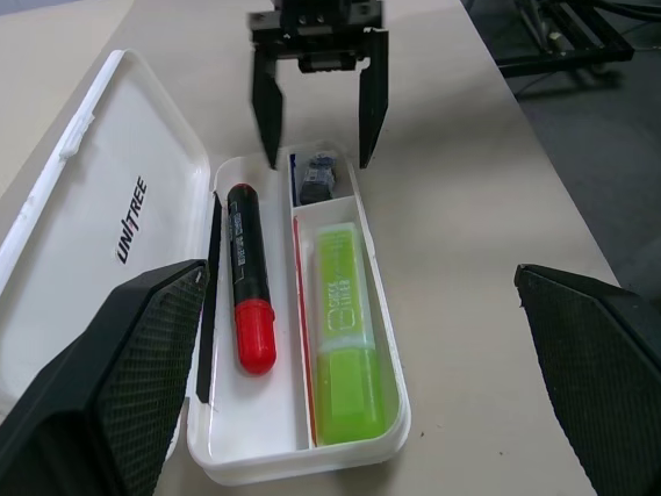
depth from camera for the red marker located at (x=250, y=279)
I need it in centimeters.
I'd estimate 22 centimeters.

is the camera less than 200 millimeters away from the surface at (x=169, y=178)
no

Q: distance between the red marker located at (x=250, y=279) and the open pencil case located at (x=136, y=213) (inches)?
It's about 2 inches.

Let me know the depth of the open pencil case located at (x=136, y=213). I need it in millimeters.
Its depth is about 206 millimeters.

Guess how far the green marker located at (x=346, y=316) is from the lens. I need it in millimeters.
It's 206 millimeters away.

